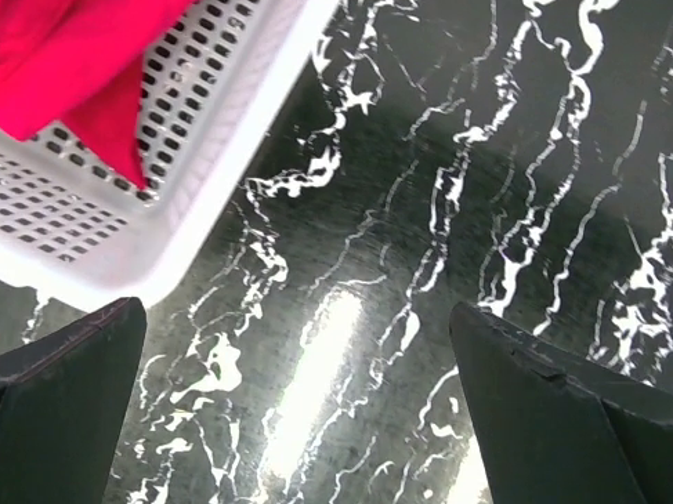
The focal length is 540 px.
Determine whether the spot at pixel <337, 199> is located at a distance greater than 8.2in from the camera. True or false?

true

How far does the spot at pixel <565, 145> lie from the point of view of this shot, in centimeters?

about 37.6cm

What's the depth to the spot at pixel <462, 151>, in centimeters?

about 36.6cm

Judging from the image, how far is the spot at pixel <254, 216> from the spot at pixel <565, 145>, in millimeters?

about 217mm

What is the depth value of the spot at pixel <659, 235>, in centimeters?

about 39.3cm

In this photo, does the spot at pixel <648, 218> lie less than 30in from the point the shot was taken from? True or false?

true

